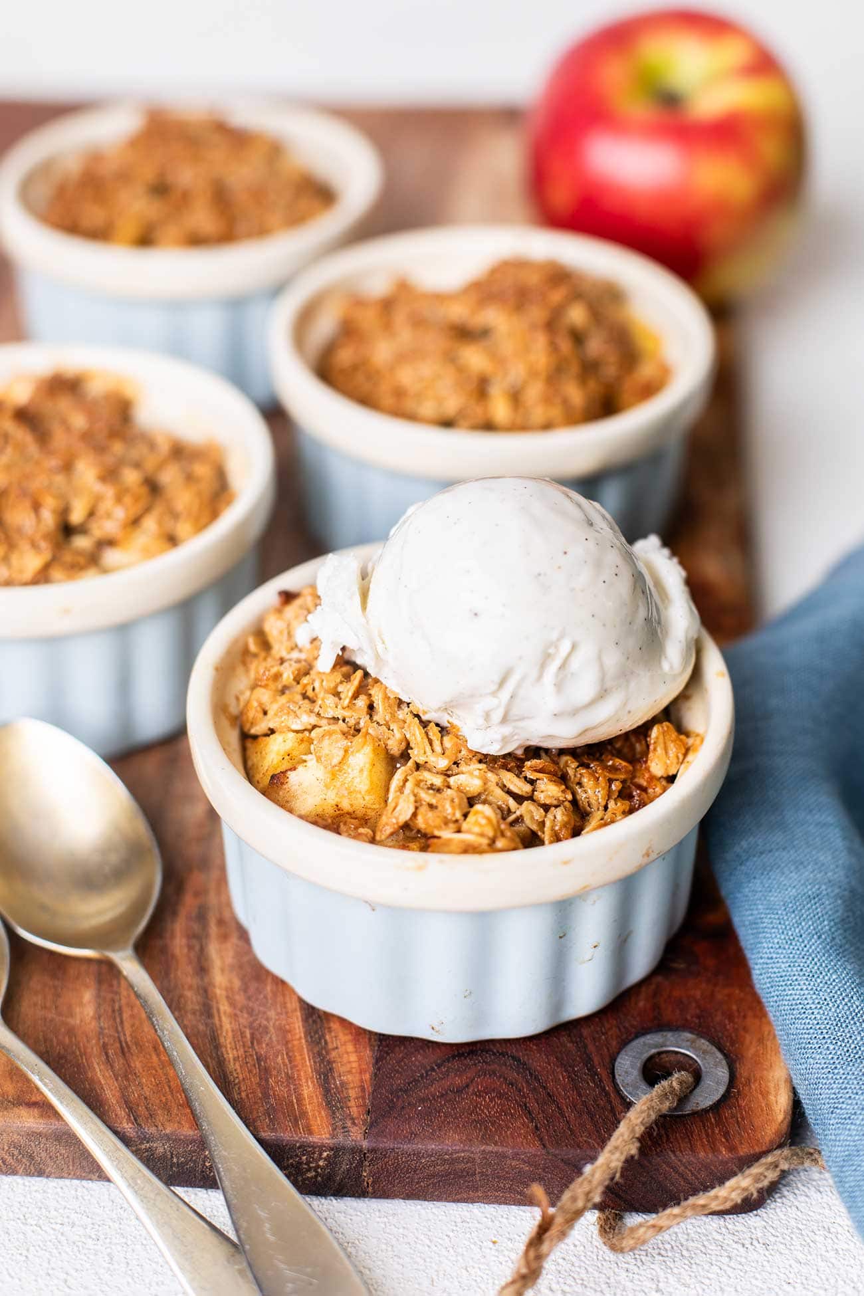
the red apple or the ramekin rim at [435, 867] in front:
the ramekin rim
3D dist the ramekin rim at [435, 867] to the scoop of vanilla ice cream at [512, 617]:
0.043 m
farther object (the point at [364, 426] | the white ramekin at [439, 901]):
the point at [364, 426]
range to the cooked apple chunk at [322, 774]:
0.381 m
